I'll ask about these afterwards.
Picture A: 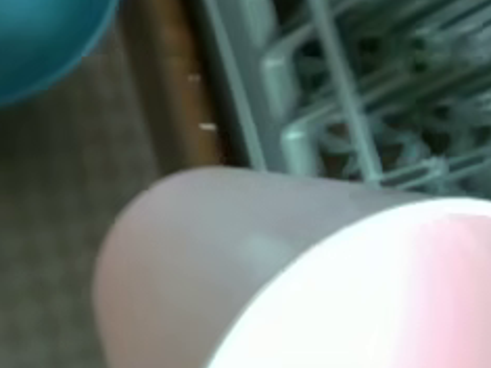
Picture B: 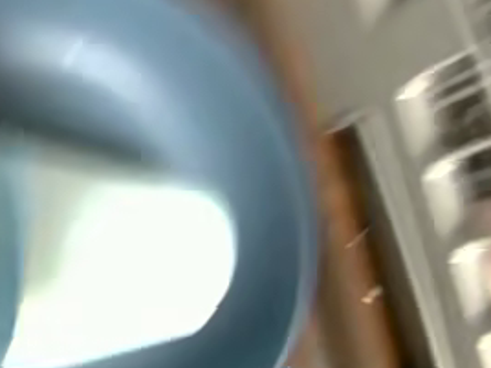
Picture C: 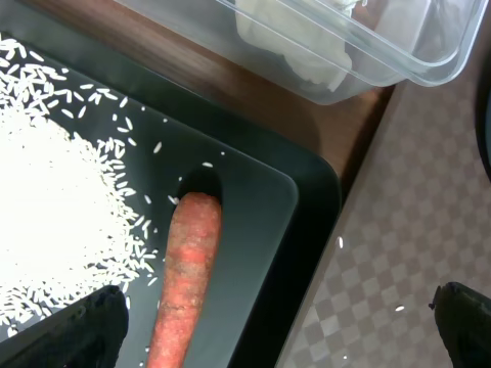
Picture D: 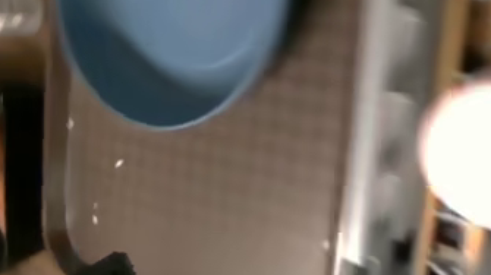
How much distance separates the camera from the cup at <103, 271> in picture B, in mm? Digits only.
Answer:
246
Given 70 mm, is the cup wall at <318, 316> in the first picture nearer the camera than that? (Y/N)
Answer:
N
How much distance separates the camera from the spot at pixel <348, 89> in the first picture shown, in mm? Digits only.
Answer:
327
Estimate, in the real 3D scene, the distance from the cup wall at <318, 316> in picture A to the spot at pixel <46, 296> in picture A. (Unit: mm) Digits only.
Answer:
203
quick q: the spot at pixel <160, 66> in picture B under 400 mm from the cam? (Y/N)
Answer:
Y
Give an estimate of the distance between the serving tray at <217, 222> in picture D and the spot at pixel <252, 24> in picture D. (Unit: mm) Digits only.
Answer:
155
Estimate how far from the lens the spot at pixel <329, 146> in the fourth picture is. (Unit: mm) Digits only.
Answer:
319
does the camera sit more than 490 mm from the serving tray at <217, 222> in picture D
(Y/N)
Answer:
N
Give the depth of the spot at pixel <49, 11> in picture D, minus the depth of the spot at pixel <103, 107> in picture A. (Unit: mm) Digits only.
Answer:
104
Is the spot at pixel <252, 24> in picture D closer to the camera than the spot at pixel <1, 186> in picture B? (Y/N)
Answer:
N
